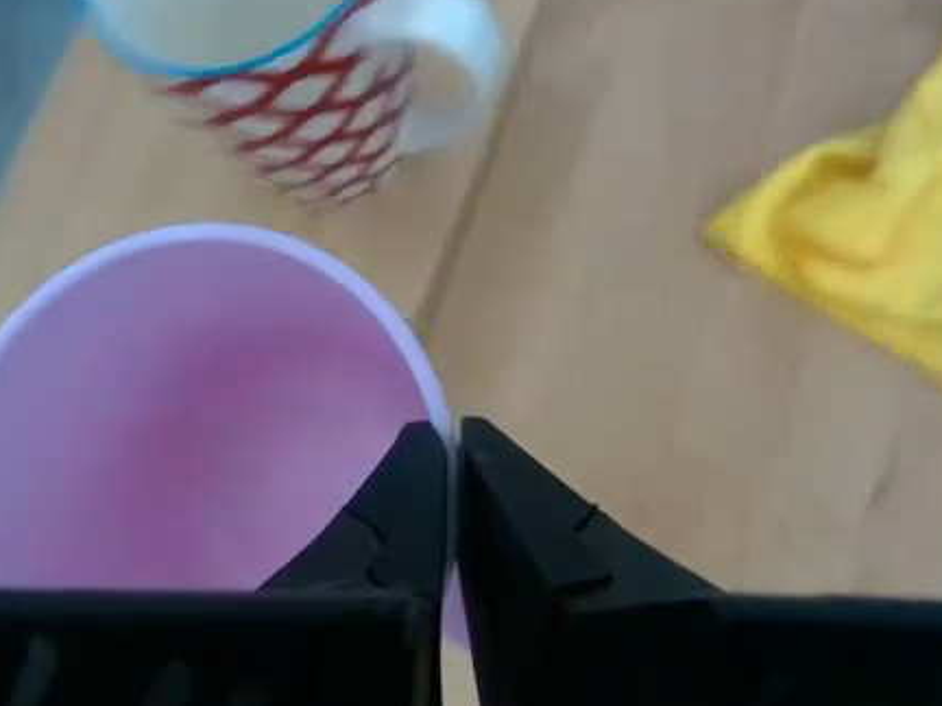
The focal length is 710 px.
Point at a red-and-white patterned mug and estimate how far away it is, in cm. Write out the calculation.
Position in the image: (273, 25)
Opposite edges: (134, 68), (500, 68)
Span in the image = 500 − 134 = 366 px
Physical span ≈ 9.4 cm
Depth = focal length × physical span ÷ span in the image = 710 × 9.4 ÷ 366 = 18.2 cm
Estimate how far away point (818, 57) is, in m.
0.399
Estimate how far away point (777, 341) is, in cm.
37.1
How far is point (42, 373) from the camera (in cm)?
12.1
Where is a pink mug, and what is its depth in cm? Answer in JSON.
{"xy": [199, 382], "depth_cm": 15.1}
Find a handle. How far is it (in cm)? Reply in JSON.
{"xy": [428, 11], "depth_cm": 17.7}
